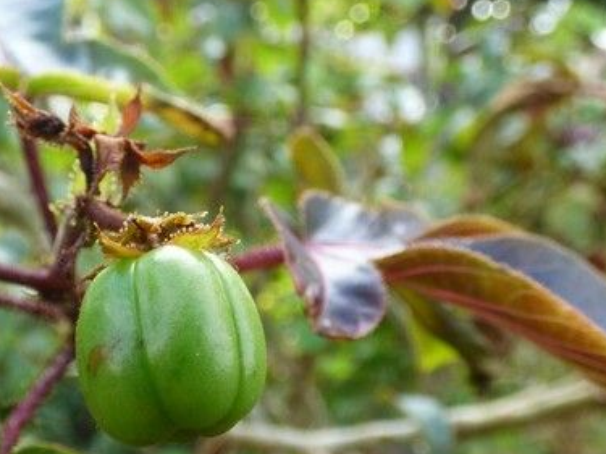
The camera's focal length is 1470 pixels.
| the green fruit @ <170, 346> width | 1.2 cm |
